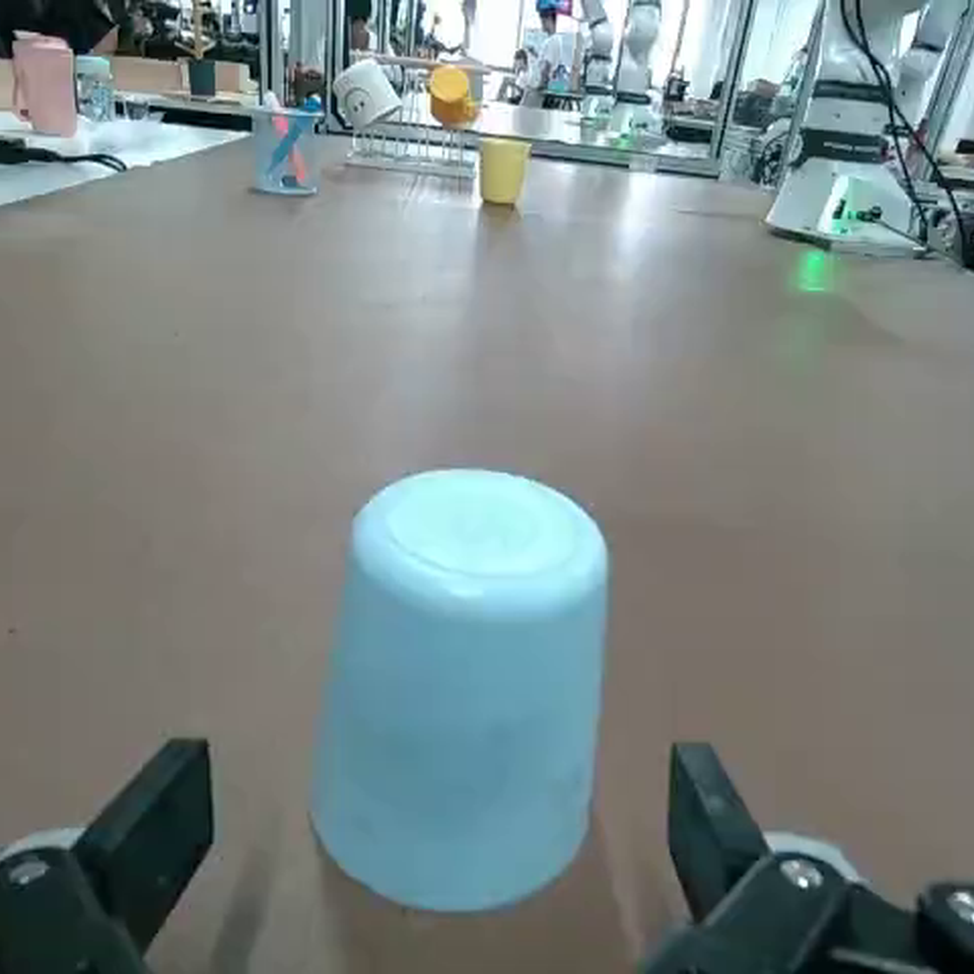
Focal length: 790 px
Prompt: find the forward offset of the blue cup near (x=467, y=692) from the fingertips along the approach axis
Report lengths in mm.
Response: 10 mm from the fingertips.

